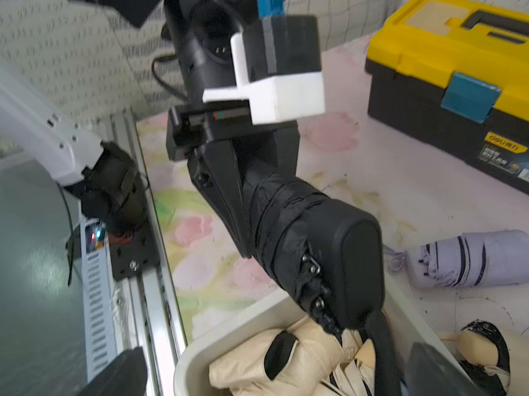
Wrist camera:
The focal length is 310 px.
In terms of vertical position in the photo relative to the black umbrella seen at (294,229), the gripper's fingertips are further down.
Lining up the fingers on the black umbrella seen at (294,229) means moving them 0.010 m to the right and 0.003 m up.
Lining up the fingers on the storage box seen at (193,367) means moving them 0.072 m to the left and 0.164 m down.
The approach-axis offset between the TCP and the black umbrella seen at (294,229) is 0.066 m.
